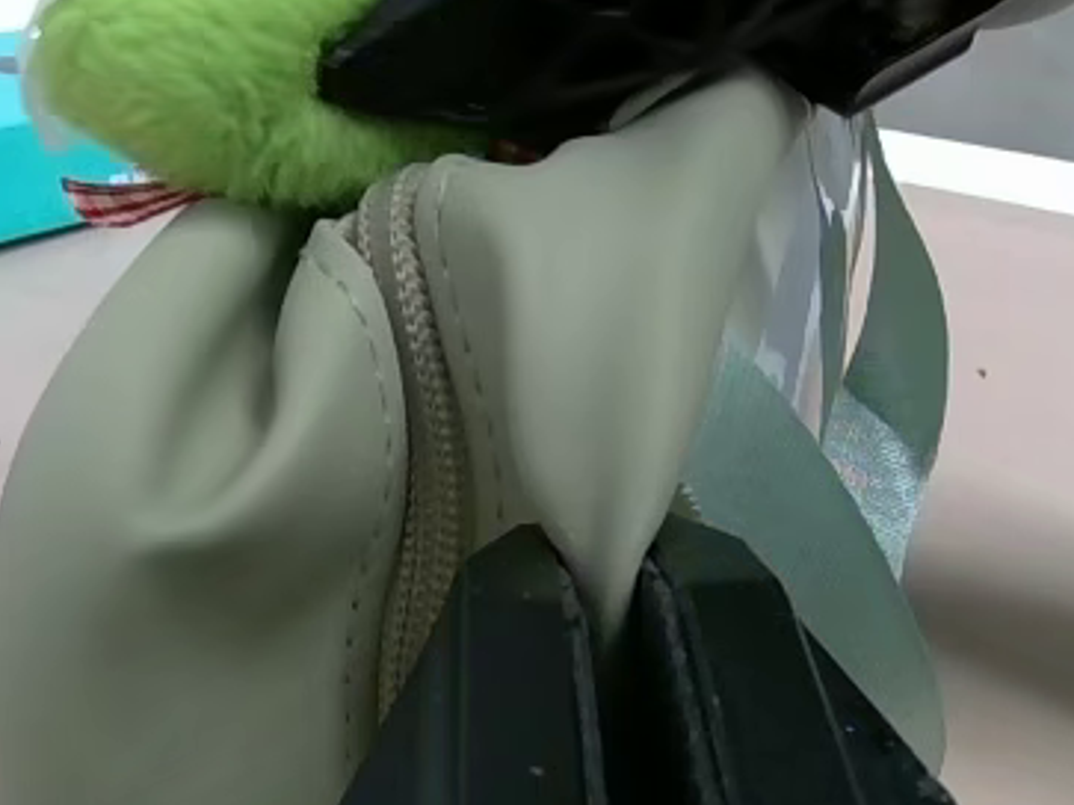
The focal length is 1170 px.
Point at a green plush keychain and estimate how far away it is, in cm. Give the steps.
Location: (181, 42)
Endpoints: (61, 116), (371, 8)
Size in pixels = sqrt((371 - 61)^2 + (116 - 8)^2) = 328 px
True size: about 3.1 cm
Depth = focal length * true size / size in pixels = 1170 * 3.1 / 328 = 11.1 cm
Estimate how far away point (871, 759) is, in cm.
6.5
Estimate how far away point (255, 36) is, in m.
0.106
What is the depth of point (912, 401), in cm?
19.5
